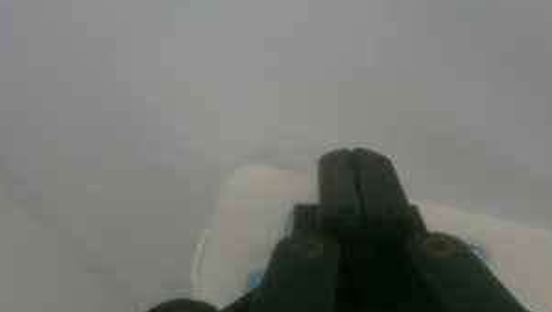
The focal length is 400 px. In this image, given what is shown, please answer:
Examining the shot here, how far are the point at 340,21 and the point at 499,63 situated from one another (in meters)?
0.07

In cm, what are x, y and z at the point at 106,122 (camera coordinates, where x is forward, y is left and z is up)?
(16.8, 6.8, 1.3)

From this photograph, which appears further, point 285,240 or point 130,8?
point 130,8

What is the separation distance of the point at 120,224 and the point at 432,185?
121 mm

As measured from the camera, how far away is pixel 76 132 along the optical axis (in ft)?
0.56

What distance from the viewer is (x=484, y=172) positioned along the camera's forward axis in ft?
0.48

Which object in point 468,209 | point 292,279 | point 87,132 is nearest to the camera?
point 292,279

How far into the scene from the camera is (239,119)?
0.530 ft

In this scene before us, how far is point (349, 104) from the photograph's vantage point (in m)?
0.16

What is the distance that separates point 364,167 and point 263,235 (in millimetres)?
44

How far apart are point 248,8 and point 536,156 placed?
0.424ft

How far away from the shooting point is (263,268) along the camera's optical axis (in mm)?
123

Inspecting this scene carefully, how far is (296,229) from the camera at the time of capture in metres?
0.09

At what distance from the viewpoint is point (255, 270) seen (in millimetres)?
123

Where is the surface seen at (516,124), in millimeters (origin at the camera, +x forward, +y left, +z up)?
(148, -94, 12)

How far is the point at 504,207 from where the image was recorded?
0.14m

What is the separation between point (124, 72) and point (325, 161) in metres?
0.10

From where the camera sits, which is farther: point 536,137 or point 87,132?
point 87,132

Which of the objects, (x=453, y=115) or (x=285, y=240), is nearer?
(x=285, y=240)

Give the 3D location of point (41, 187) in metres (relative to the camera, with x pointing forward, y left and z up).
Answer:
(0.167, 0.092, -0.012)

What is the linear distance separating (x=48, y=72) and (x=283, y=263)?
0.496 feet

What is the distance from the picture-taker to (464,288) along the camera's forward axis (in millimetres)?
58

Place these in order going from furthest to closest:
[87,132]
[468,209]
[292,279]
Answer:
[87,132]
[468,209]
[292,279]
